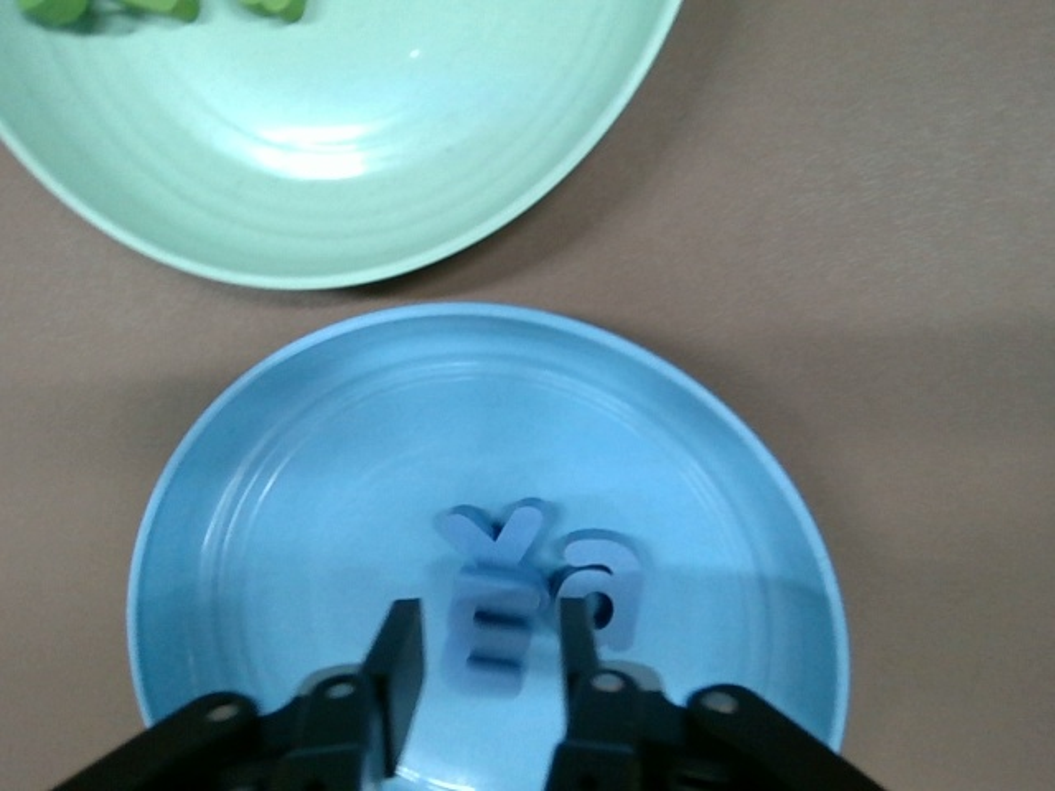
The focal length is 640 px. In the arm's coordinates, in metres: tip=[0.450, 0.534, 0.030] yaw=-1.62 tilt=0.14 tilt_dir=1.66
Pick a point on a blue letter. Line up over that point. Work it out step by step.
Blue letter: pixel (495, 620)
Where the gripper would land: (504, 592)
Error right in the picture ≈ -0.003 m
Error up in the picture ≈ -0.009 m
Picture right, in the arm's axes = (cos(yaw), sin(yaw)) = (cos(-1.62), sin(-1.62)) = (-0.049, -0.999)
Picture up, in the arm's axes = (-sin(yaw), cos(yaw)) = (0.999, -0.049)
Move = error right · picture right + error up · picture up = -0.003 · (-0.049, -0.999) + (-0.009) · (0.999, -0.049) = (-0.009, 0.003) m
Target = tip + move = (0.450, 0.534) + (-0.009, 0.003) = (0.441, 0.537) m
Length of the move = √((-0.009)² + 0.003²) = 0.009 m
Already lined up (within 0.02 m)? 0.009 < 0.02, so yes
